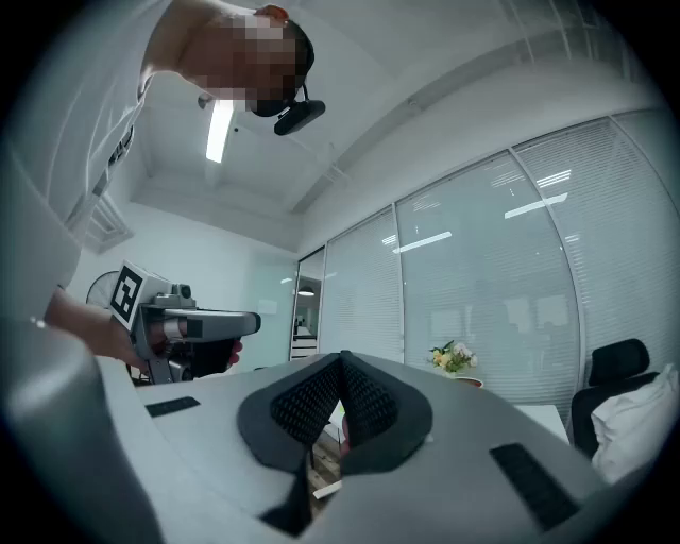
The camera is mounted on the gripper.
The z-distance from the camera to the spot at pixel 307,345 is 2.54 m.
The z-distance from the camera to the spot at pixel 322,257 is 2.44 m.
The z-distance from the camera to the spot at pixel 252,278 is 2.34 m.
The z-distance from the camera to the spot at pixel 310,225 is 2.86 m.
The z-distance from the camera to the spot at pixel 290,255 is 2.86 m.
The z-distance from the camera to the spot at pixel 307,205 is 3.16 m.
